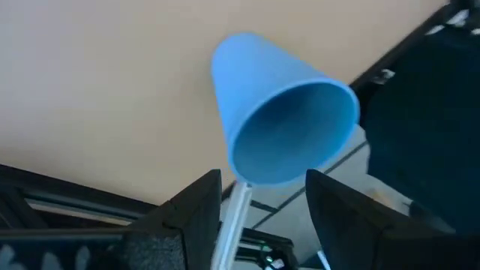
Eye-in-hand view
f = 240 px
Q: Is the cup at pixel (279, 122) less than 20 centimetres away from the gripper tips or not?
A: Yes.
